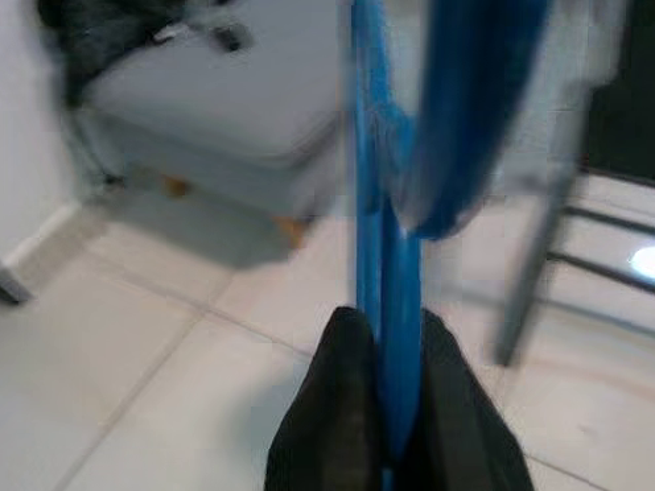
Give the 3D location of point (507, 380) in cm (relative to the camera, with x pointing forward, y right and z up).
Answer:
(82.6, 28.4, -21.4)

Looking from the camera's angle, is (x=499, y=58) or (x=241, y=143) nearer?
(x=499, y=58)

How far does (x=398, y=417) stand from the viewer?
6.9 centimetres

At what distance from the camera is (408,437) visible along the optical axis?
69mm

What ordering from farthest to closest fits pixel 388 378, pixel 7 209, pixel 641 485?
pixel 7 209 → pixel 641 485 → pixel 388 378

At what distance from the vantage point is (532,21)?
0.069m

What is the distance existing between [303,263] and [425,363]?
3.091ft

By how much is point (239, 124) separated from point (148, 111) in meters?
0.176

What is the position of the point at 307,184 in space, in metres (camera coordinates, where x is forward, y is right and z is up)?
(0.858, -0.033, 0.097)

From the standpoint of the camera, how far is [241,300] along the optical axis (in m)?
0.980

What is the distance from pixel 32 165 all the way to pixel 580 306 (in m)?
0.994

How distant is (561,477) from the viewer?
2.422 ft

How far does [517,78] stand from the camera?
2.97 inches

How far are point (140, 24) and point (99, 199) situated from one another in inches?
15.11

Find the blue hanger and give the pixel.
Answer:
[383, 260]

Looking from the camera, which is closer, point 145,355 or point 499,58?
point 499,58

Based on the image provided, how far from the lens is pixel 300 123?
78.2 cm

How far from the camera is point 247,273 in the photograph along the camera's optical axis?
1017 mm
